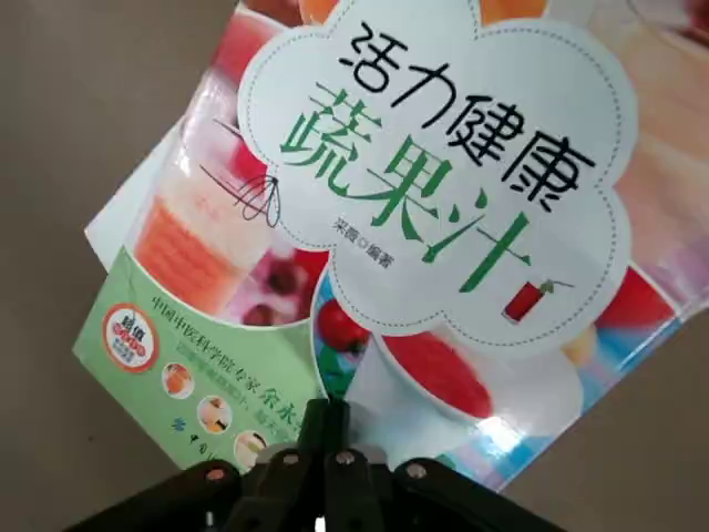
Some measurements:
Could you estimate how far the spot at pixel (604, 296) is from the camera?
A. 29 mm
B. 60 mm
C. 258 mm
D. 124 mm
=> D
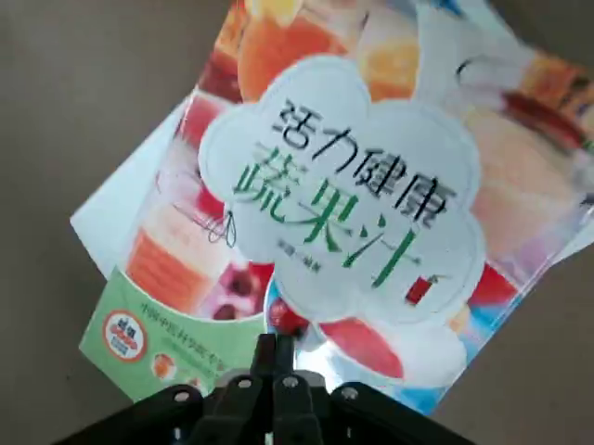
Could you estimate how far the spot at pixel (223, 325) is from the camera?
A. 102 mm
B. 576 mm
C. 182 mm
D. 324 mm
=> C
